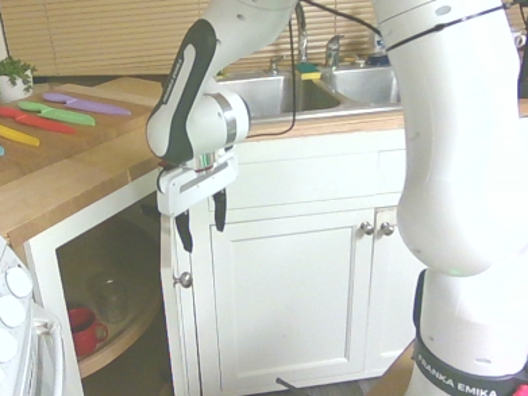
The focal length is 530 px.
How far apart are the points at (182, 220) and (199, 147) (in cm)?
21.6
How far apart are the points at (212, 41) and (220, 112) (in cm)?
16.8
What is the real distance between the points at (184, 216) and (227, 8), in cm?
44.1
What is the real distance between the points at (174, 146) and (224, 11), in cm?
22.6
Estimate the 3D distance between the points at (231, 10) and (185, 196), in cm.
40.1
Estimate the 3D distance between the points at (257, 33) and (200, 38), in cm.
7.8
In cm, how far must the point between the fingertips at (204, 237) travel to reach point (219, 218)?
4.9
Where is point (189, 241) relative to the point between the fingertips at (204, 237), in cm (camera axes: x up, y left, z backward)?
0.0, 3.0, 4.6
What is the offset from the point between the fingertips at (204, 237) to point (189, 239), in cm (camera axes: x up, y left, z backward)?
0.3, 3.0, 4.8
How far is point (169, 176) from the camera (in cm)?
97.0
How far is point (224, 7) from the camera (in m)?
0.720
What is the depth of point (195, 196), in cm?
101.7
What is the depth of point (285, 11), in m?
0.712
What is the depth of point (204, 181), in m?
1.029
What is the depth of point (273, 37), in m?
0.746
